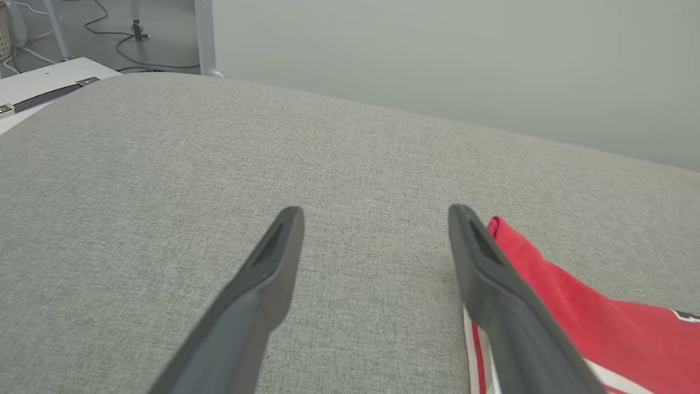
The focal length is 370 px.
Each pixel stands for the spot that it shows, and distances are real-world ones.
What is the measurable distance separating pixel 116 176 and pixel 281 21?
0.41 metres

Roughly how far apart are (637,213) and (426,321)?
242 mm

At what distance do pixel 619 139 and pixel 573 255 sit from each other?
0.49m

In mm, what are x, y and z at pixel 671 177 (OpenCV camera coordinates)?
(350, -21, 374)

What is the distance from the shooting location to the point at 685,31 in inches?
19.17

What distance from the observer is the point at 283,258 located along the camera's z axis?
0.289 ft

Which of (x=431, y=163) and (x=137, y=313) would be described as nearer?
(x=137, y=313)

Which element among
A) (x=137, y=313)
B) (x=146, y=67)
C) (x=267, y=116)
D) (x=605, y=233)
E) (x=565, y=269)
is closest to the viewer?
(x=137, y=313)

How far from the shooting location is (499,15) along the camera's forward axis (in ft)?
1.67

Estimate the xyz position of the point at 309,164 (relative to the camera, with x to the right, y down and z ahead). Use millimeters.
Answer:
(-30, -24, 276)

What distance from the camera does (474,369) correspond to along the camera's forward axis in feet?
0.58

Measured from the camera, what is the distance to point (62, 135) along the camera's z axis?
26.9 cm

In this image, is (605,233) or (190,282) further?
(605,233)

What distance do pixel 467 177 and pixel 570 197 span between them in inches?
3.61

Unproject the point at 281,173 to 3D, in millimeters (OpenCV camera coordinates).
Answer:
(-49, -16, 263)

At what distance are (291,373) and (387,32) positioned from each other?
50.8 centimetres

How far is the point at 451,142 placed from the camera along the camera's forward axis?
351 millimetres

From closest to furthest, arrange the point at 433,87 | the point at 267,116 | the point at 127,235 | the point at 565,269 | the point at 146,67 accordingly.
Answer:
the point at 127,235 → the point at 565,269 → the point at 267,116 → the point at 433,87 → the point at 146,67

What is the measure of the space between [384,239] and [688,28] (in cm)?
59.5

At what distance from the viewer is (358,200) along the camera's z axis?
0.25m

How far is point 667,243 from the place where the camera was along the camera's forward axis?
0.28m

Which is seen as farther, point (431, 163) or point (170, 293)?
point (431, 163)

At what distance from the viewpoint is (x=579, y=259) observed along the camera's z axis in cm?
24.5
